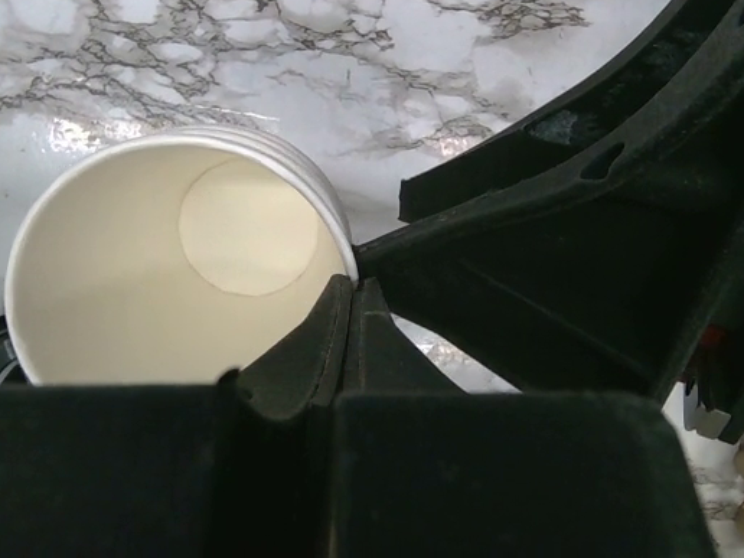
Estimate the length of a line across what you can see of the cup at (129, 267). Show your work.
Real span ≈ 8.8 cm
Edges: (4, 292), (348, 225)
Apparent span = √((348 − 4)² + (292 − 225)²) = 350 px
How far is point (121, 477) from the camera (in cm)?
3.1
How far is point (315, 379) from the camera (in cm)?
8.2
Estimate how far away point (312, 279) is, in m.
0.212
